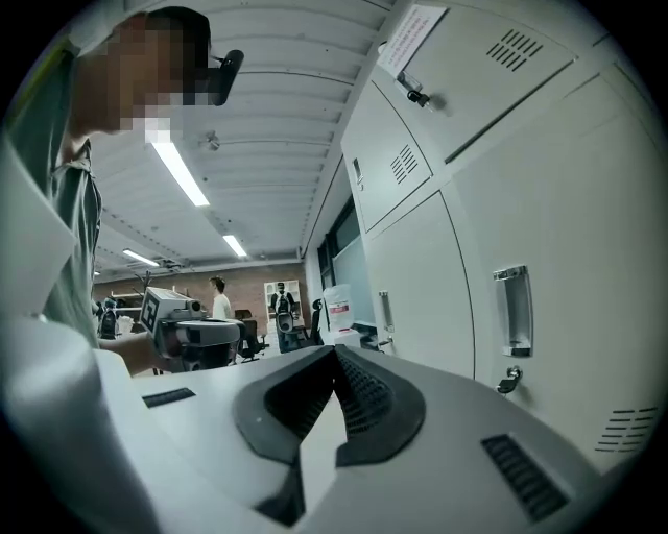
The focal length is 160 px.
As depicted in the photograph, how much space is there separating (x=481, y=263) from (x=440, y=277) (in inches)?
2.89

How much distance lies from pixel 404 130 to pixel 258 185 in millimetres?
2233

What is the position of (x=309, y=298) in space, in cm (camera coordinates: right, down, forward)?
(-77.0, 90.5, 443.7)

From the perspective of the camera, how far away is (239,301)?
13.539 feet

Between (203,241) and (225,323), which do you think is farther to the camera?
(203,241)

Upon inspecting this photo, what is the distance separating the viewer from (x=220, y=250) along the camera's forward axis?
356.6 cm

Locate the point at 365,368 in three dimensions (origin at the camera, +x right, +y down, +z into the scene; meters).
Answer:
(0.015, 0.052, 0.072)

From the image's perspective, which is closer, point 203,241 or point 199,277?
point 203,241

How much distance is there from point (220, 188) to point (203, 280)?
3.61m

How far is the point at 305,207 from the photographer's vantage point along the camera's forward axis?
2.68 meters

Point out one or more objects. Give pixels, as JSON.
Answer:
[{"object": "recessed bright handle", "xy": [510, 312]}]

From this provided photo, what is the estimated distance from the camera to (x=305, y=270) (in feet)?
15.52

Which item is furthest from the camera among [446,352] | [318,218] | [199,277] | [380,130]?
[199,277]

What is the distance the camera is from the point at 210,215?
2.10m

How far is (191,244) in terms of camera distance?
2.88 m

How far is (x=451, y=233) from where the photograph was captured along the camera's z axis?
205 mm

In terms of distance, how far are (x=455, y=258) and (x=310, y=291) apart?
164.71 inches

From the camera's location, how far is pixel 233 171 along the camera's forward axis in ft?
5.12
